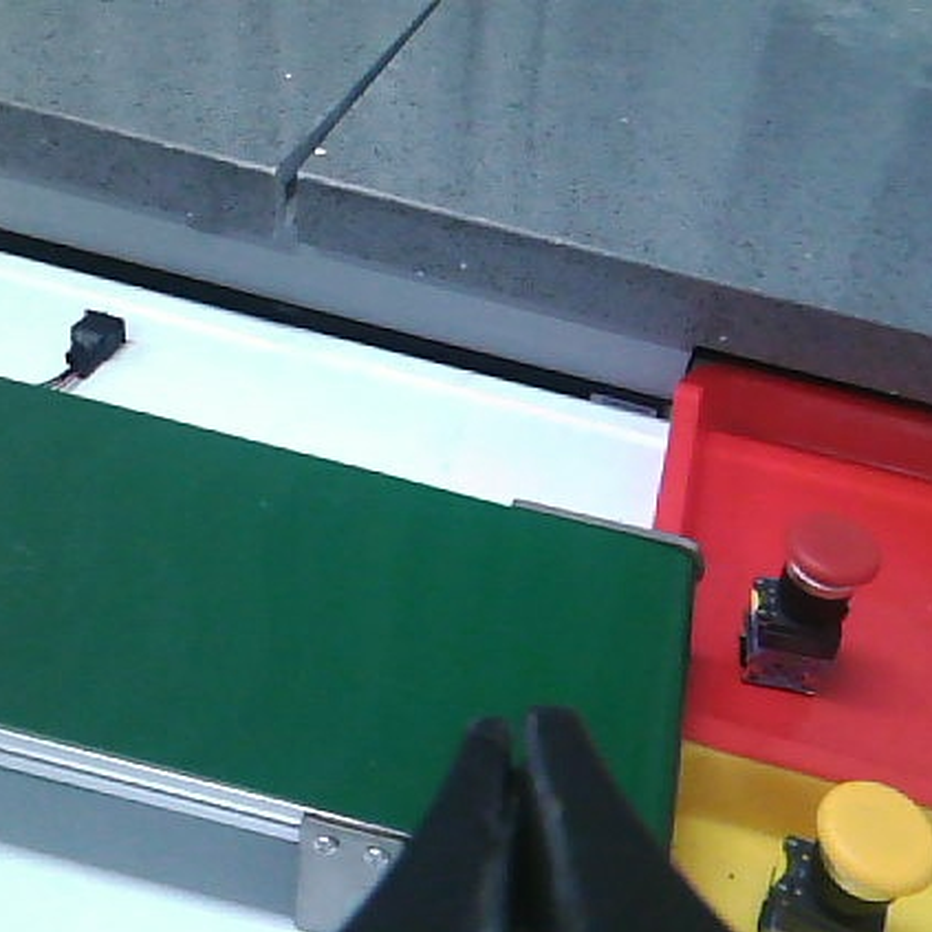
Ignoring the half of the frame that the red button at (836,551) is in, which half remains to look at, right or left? left
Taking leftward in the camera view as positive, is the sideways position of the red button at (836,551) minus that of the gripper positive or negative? negative
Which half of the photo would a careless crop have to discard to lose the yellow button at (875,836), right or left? right
